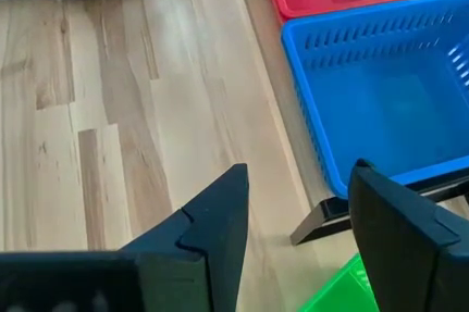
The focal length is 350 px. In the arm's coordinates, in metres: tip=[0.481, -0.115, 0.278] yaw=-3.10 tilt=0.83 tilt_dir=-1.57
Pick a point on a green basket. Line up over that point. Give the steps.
Green basket: pixel (344, 295)
Going straight down, the gripper lands at: (266, 259)
Offset right in the picture ≈ 0.079 m
Offset up in the picture ≈ -0.033 m
Picture right, in the arm's axes = (cos(yaw), sin(yaw)) = (cos(-3.10), sin(-3.10)) = (-0.999, -0.042)
Picture up, in the arm's axes = (-sin(yaw), cos(yaw)) = (0.042, -0.999)
Move = offset right × picture right + offset up × picture up = 0.079 × (-0.999, -0.042) + (-0.033) × (0.042, -0.999) = (-0.080, 0.030) m
New position = tip + move = (0.481, -0.115) + (-0.080, 0.030) = (0.401, -0.085) m
Distance to move = √((-0.080)² + 0.030²) = 0.085 m
Already lined up (within 0.02 m)? 0.085 ≥ 0.02, so no
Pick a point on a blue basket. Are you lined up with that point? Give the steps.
Blue basket: pixel (429, 96)
Going straight down, the gripper lands at: (266, 259)
Offset right in the picture ≈ 0.130 m
Offset up in the picture ≈ 0.118 m
Picture right, in the arm's axes = (cos(yaw), sin(yaw)) = (cos(-3.10), sin(-3.10)) = (-0.999, -0.042)
Picture up, in the arm's axes = (-sin(yaw), cos(yaw)) = (0.042, -0.999)
Move = offset right × picture right + offset up × picture up = 0.130 × (-0.999, -0.042) + 0.118 × (0.042, -0.999) = (-0.125, -0.123) m
New position = tip + move = (0.481, -0.115) + (-0.125, -0.123) = (0.356, -0.238) m
Distance to move = √((-0.125)² + (-0.123)²) = 0.175 m
Lined up (within 0.02 m)? 0.175 ≥ 0.02, so no
